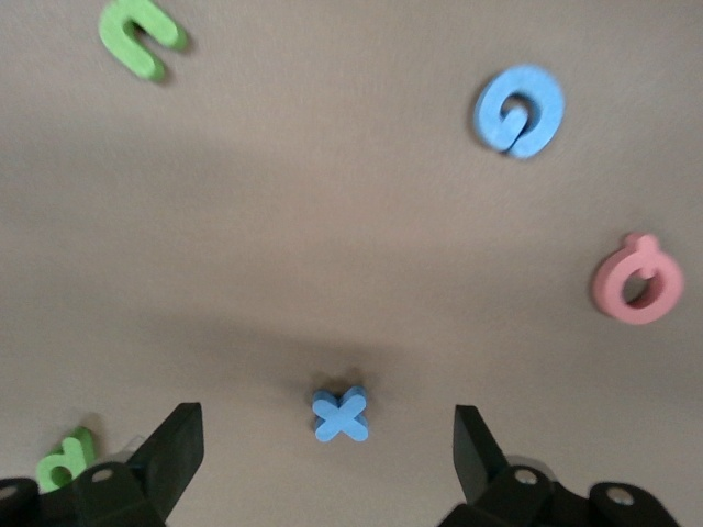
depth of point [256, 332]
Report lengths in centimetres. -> 18.7
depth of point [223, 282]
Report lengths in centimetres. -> 18.1
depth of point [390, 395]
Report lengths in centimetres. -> 19.6
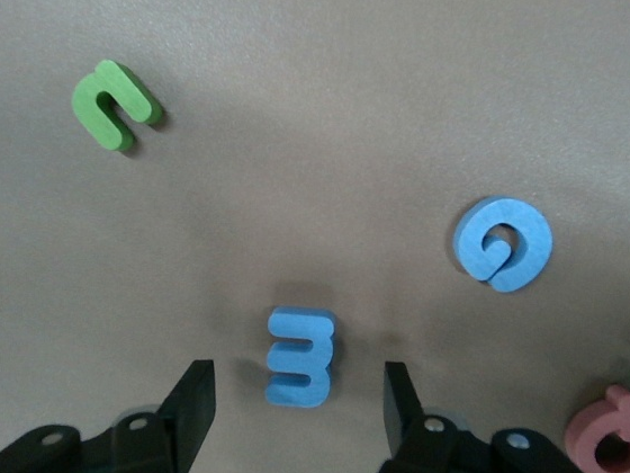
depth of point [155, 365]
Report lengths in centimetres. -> 17.1
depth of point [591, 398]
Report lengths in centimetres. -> 16.1
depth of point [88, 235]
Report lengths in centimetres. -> 16.3
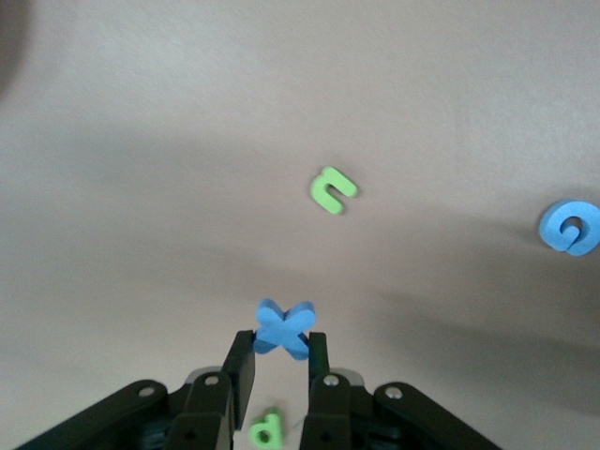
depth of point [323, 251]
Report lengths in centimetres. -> 24.3
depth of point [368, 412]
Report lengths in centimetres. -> 10.9
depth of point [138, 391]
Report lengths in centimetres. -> 10.9
